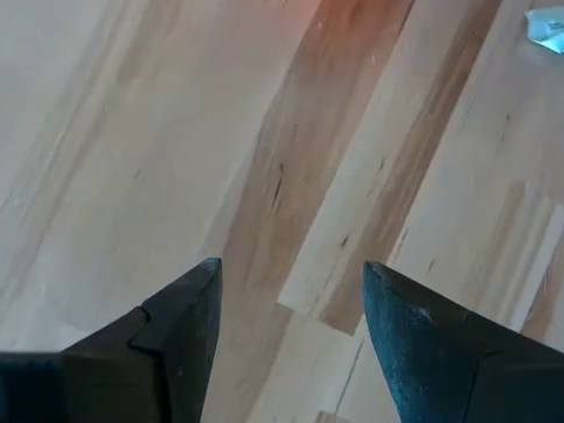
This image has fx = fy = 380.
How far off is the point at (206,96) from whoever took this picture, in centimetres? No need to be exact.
18
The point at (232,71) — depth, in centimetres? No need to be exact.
18
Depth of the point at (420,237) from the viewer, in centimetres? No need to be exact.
20
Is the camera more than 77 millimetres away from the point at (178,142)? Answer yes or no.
yes
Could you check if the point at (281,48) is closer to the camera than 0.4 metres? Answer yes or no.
yes
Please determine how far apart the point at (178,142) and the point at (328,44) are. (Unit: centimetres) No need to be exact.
9
